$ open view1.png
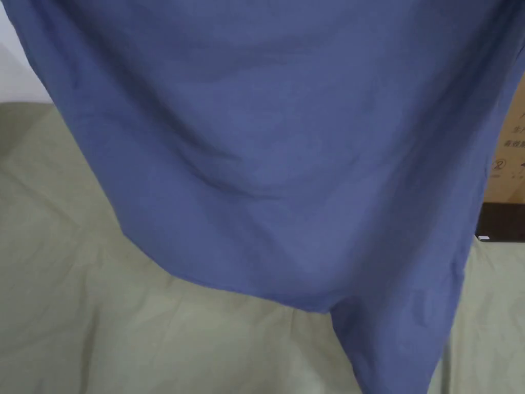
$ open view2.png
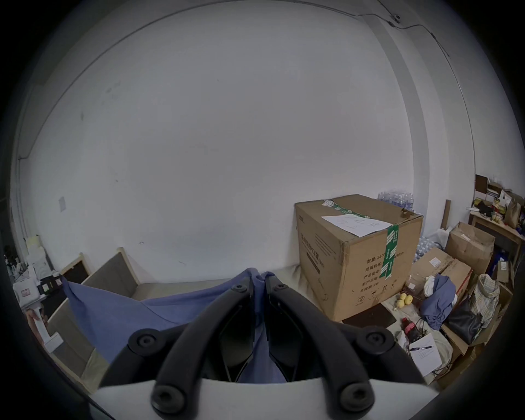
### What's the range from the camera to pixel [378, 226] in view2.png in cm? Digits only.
52.1

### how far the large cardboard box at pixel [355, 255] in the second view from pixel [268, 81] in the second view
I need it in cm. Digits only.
113.5

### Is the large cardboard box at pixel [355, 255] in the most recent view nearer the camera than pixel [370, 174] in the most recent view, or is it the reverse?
large cardboard box at pixel [355, 255] in the most recent view

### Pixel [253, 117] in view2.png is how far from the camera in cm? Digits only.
87.9

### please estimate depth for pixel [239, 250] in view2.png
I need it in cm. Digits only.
108.7

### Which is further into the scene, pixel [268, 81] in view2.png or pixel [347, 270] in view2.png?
pixel [268, 81] in view2.png

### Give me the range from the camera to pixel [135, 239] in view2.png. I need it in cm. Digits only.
93.6

